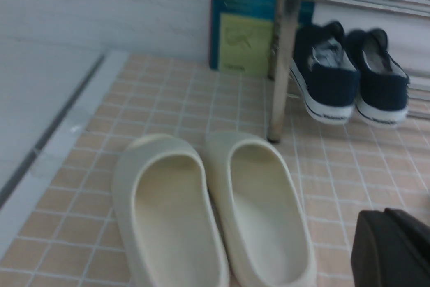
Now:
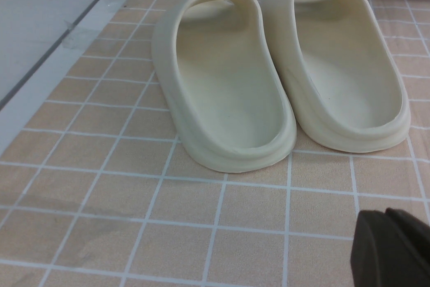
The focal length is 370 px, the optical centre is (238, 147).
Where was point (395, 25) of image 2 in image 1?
[311, 164]
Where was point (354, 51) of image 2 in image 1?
[278, 200]
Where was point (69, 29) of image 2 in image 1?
[36, 153]
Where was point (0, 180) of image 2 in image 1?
out of view
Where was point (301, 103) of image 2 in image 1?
[234, 252]
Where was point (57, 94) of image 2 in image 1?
[26, 229]
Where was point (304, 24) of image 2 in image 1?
[241, 165]
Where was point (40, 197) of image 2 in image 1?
out of view
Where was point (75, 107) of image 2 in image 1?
[42, 245]
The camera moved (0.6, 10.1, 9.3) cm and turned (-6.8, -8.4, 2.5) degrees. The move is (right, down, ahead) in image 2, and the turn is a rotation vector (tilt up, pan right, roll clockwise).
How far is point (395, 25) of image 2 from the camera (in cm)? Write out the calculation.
Match in image 1: (311, 164)
Lens distortion: small
Corrected for the turn = (311, 164) rotated by (6.8, 8.4, -2.5) degrees = (369, 115)
Disparity in y = 115 − 25 = 90 px
Pixels from centre = 115 − 147 = -32 px
Depth = (focal length × move down − pixels from centre × move ahead) / disparity = (370 × 10.1 − (-32) × 9.3) / 90 = (3737 − (-297.6)) / 90 = 4034.6 / 90 = 44.8 cm
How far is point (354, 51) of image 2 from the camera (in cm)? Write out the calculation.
Match in image 1: (278, 200)
Lens distortion: small
Corrected for the turn = (278, 200) rotated by (6.8, 8.4, -2.5) degrees = (335, 153)
Disparity in y = 153 − 51 = 102 px
Pixels from centre = 153 − 147 = 6 px
Depth = (focal length × move down − pixels from centre × move ahead) / disparity = (370 × 10.1 − 6 × 9.3) / 102 = (3737 − 55.8) / 102 = 3681.2 / 102 = 36.1 cm
